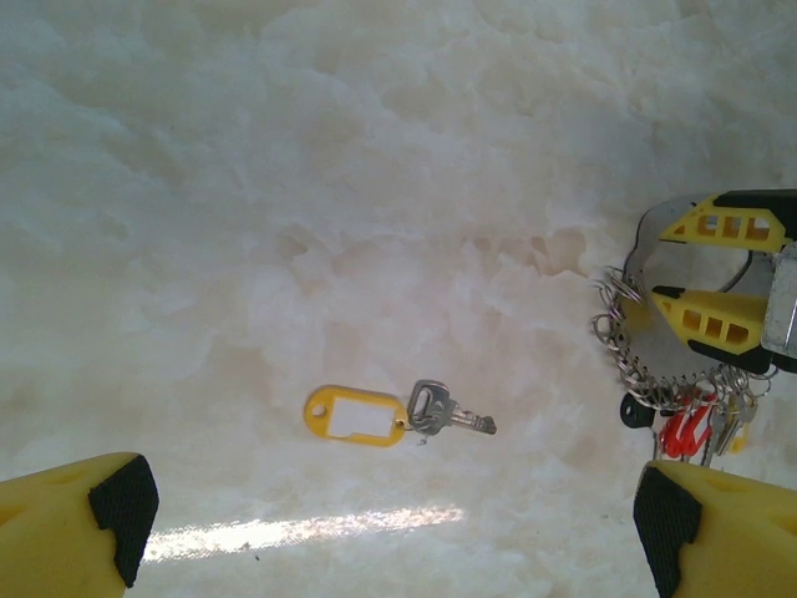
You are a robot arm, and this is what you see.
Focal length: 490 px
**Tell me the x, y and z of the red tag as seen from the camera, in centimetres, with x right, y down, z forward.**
18.4, 8.1, 30.9

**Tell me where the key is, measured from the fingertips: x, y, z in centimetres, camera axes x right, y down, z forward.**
2.2, 1.5, 14.4

